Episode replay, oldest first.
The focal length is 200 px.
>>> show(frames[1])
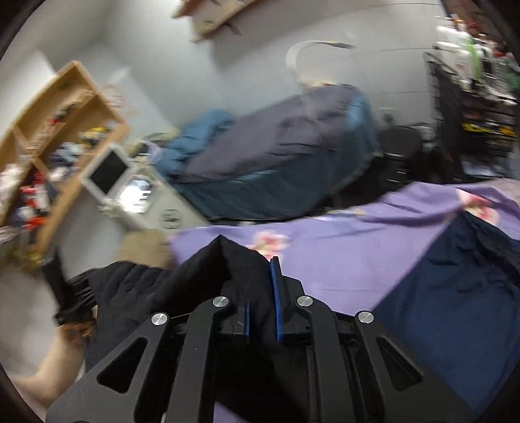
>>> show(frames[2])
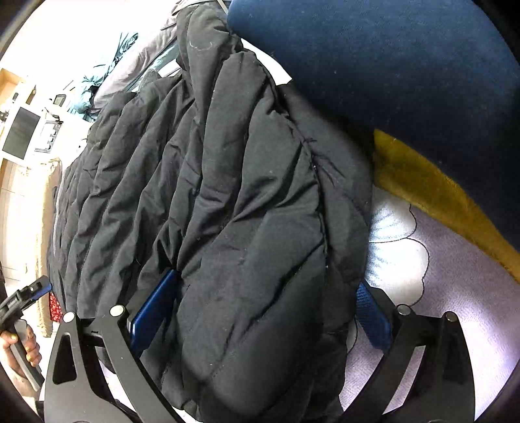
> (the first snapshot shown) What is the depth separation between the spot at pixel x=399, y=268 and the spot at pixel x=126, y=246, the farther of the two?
31.9 centimeters
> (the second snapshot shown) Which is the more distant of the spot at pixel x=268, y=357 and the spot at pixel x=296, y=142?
the spot at pixel x=296, y=142
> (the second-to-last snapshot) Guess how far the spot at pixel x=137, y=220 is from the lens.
114.9 centimeters
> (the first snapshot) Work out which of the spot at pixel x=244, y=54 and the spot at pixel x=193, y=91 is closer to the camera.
the spot at pixel x=244, y=54
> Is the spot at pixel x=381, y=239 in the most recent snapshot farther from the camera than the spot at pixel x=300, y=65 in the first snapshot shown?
nope
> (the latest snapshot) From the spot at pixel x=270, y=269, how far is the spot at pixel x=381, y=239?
7.8 centimeters
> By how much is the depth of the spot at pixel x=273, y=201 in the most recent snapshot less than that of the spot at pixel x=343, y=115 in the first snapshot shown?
62.3 centimeters
